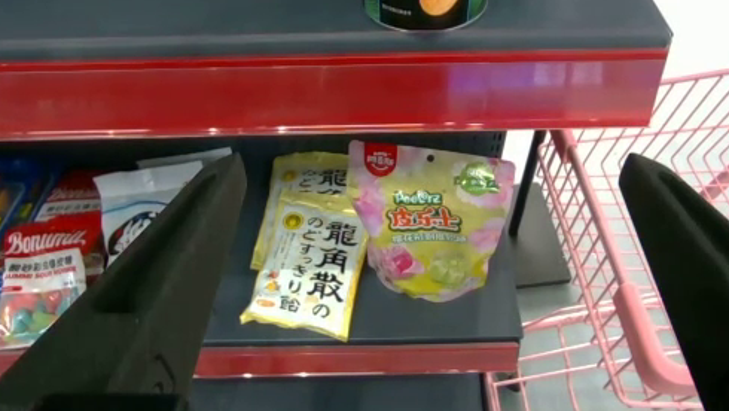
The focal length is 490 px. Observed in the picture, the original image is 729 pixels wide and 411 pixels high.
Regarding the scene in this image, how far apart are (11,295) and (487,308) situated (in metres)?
0.599

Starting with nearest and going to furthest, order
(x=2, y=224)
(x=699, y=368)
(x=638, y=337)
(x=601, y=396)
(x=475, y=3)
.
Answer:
(x=699, y=368) → (x=475, y=3) → (x=638, y=337) → (x=2, y=224) → (x=601, y=396)

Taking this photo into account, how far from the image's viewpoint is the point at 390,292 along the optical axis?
62.3 centimetres

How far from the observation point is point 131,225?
25.73 inches

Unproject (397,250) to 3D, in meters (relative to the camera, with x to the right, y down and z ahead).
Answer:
(0.040, 0.053, 0.567)

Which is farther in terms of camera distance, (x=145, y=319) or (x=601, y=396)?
(x=601, y=396)

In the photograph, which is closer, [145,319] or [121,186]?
[145,319]

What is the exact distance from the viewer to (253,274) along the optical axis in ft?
2.111

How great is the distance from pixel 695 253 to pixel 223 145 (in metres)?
0.691

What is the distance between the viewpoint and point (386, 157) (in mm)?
513

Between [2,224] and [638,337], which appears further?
[2,224]

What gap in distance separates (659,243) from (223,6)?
257 millimetres

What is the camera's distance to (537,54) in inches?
9.57

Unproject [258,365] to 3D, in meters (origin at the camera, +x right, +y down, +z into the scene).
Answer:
(-0.130, 0.198, 0.615)

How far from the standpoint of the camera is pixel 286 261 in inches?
24.82

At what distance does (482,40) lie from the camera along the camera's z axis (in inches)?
9.60

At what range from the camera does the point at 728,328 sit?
0.267ft

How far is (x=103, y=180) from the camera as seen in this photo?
68.9 centimetres

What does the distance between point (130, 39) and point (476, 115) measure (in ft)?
0.638

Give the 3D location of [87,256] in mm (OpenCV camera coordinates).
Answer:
(-358, 66, 650)

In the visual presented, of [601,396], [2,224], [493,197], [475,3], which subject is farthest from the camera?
[601,396]

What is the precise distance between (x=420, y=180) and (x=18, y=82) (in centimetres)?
34.6

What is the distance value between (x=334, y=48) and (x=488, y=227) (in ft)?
1.107
